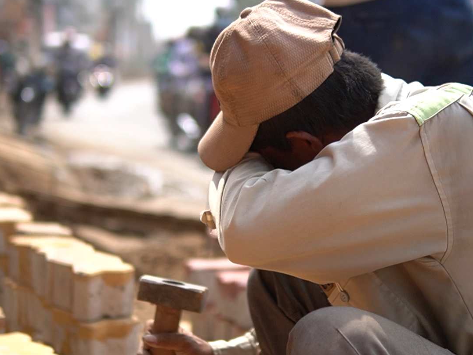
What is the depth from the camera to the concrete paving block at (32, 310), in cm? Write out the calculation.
Edges: (33, 289), (34, 337)
Actual span across the line of sight ≈ 15.8 cm
Apparent span = sqrt((34 - 33)^2 + (337 - 289)^2) = 48 px
Focal length ≈ 800 px
Distance from the camera = focal length * actual span / apparent span = 800 * 15.8 / 48 = 263.3 cm
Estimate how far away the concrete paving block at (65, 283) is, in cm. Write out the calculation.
Edges: (84, 246), (60, 309)
Actual span across the line of sight ≈ 19.8 cm
Apparent span = sqrt((84 - 60)^2 + (309 - 246)^2) = 67 px
Distance from the camera = focal length * actual span / apparent span = 800 * 19.8 / 67 = 236.4 cm
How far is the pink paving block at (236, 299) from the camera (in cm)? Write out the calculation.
Edges: (237, 270), (240, 327)
Actual span across the line of sight ≈ 19.8 cm
Apparent span = sqrt((240 - 237)^2 + (327 - 270)^2) = 57 px
Distance from the camera = focal length * actual span / apparent span = 800 * 19.8 / 57 = 277.9 cm
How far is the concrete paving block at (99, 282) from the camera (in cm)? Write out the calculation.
Edges: (96, 252), (96, 321)
Actual span across the line of sight ≈ 19.3 cm
Apparent span = 321 - 252 = 69 px
Distance from the camera = focal length * actual span / apparent span = 800 * 19.3 / 69 = 223.8 cm
